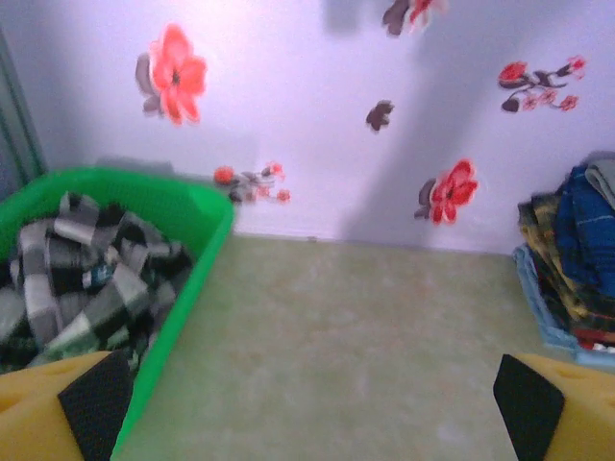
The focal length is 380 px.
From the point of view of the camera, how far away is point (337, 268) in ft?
1.901

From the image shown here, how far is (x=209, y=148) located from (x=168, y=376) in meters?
0.299

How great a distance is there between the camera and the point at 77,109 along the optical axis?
48.9 centimetres

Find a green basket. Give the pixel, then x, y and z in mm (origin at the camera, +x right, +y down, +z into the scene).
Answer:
(187, 206), at (-166, -34, 524)

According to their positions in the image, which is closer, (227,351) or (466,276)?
(227,351)

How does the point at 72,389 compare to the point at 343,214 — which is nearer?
the point at 72,389

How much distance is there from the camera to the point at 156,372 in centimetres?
33.1

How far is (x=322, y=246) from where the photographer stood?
615mm

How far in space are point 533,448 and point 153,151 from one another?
21.44 inches

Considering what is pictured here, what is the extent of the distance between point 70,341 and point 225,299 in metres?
0.197

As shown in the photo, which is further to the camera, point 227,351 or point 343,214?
point 343,214

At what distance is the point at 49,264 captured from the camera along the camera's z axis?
37.5 centimetres

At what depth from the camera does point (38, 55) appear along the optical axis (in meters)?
0.449

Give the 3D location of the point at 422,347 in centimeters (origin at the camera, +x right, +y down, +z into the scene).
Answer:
(14.9, 15.2, 48.7)

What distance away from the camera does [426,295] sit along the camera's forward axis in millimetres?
561

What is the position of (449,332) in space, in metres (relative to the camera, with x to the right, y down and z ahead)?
(0.193, 0.140, 0.512)

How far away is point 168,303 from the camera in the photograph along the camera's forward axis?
0.435 metres

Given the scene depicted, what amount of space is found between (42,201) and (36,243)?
4.93 inches
